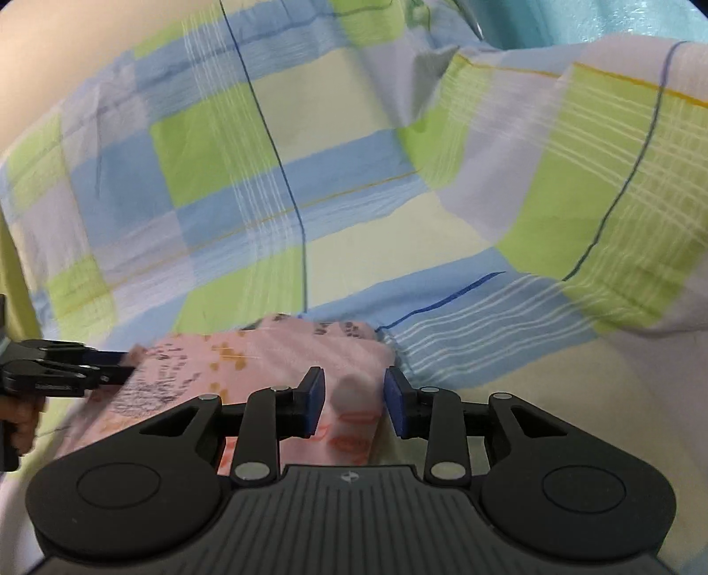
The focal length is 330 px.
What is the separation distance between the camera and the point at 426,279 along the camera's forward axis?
252 mm

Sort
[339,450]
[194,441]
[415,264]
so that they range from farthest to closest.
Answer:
[415,264], [339,450], [194,441]

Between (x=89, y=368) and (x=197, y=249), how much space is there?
0.880 ft

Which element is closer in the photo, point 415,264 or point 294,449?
point 294,449

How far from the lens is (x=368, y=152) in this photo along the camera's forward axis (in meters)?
0.428

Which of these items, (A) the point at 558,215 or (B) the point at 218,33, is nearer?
(A) the point at 558,215

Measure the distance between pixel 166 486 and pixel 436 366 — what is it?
15.5 centimetres

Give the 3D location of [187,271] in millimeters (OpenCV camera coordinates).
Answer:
(-245, -41, 453)

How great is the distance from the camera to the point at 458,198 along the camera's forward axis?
32.1 cm

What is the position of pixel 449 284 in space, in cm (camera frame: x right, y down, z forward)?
(7.1, -1.0, 23.1)

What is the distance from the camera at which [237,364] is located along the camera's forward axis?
0.663 ft

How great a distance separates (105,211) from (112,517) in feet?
1.793

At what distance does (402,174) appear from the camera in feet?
1.405

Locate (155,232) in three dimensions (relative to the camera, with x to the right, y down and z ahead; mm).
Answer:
(-301, -103, 441)

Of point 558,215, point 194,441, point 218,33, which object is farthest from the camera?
point 218,33

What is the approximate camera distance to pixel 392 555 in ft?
0.115

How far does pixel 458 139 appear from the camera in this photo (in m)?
0.330

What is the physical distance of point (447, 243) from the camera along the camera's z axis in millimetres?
288

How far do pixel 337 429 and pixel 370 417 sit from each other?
0.017 m

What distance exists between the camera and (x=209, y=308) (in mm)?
362

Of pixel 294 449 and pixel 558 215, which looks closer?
pixel 294 449

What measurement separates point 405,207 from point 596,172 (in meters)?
0.239

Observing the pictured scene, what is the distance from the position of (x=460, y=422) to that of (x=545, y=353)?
107 millimetres
